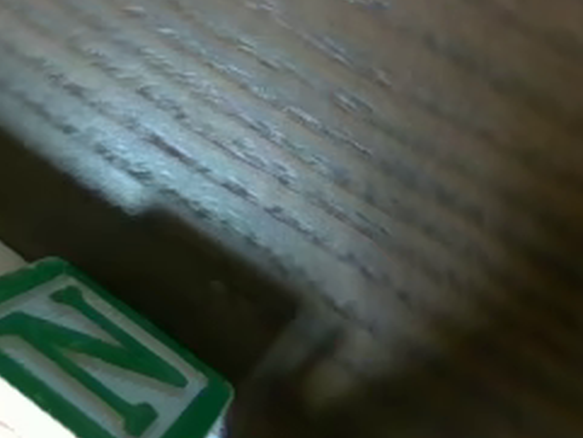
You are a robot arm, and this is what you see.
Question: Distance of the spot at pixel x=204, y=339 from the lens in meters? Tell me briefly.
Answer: 0.097 m, roughly.

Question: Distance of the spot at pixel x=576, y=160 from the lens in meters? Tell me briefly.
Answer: 0.086 m, roughly.

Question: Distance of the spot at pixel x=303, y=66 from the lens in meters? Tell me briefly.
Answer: 0.089 m, roughly.

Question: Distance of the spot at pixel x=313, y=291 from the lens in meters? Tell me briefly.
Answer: 0.093 m, roughly.

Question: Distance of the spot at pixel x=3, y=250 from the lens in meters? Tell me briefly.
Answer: 0.097 m, roughly.

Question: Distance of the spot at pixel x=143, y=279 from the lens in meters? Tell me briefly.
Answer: 0.097 m, roughly.

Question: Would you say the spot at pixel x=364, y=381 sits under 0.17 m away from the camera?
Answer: Yes

